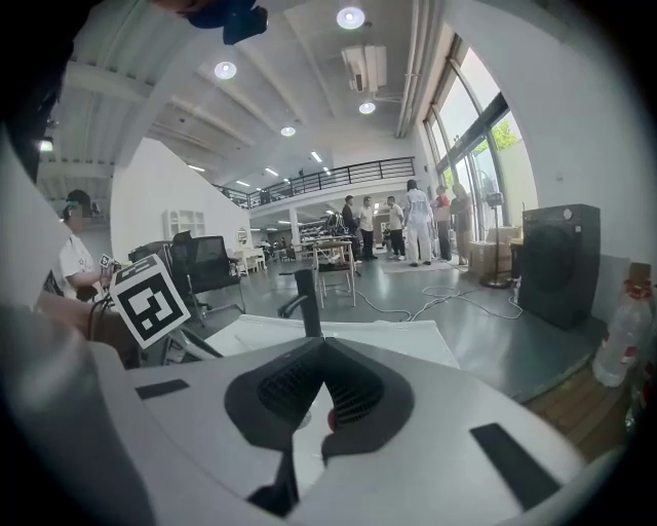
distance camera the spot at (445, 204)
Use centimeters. 274.8 centimeters
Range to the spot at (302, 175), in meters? 6.099 meters
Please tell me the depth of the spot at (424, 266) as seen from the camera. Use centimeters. 276.6 centimeters
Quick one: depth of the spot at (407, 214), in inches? 114.4 inches
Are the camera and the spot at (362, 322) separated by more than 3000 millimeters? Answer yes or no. no
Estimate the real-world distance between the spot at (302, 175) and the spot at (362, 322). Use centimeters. 655.4 centimeters
